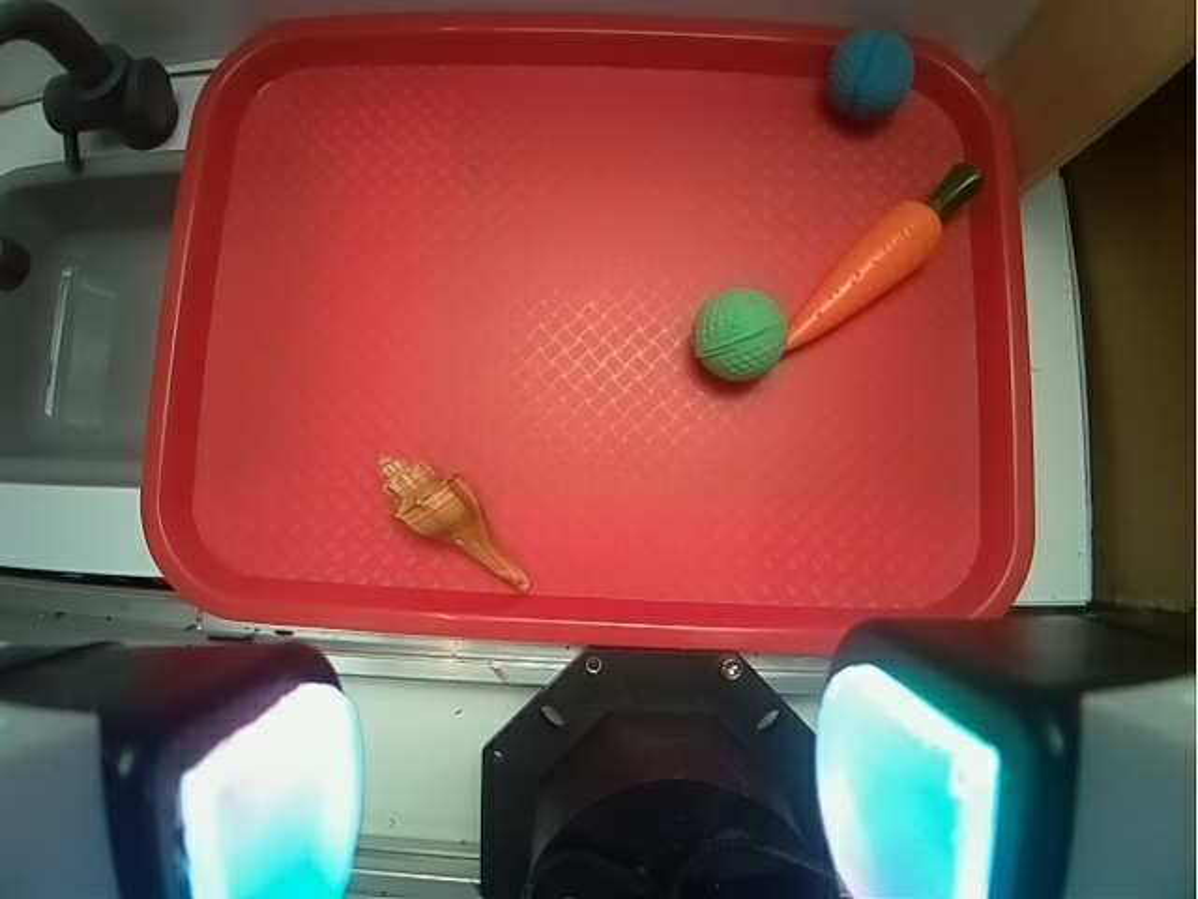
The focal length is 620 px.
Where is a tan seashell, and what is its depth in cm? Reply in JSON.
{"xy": [452, 523], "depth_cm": 28.1}
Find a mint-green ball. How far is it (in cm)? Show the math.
Pixel: (740, 336)
Endpoints: (695, 336), (787, 336)
Size in pixels = 787 − 695 = 92 px
Real size ≈ 4.1 cm
Depth = focal length × real size / size in pixels = 620 × 4.1 / 92 = 27.6 cm
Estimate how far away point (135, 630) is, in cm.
30.5
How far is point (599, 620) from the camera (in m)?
0.274
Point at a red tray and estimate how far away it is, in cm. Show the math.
Pixel: (564, 113)
Endpoints: (163, 313), (1026, 350)
Size in pixels = √((1026 − 163)² + (350 − 313)²) = 864 px
Real size ≈ 41.7 cm
Depth = focal length × real size / size in pixels = 620 × 41.7 / 864 = 29.9 cm
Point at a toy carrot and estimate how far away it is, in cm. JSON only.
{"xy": [865, 281], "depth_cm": 28.3}
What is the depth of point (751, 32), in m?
0.296
